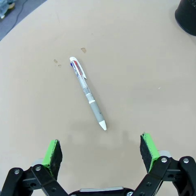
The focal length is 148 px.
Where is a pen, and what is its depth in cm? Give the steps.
Location: (88, 93)
Opposite edges: (72, 56), (106, 129)
Apparent span = √((106 - 72)² + (129 - 56)²) = 81 px
Physical span ≈ 14.3 cm
Distance from the camera = focal length × physical span / apparent span = 148 × 14.3 / 81 = 26.1 cm
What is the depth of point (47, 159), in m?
0.107
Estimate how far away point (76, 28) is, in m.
0.273
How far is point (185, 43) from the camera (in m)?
0.233
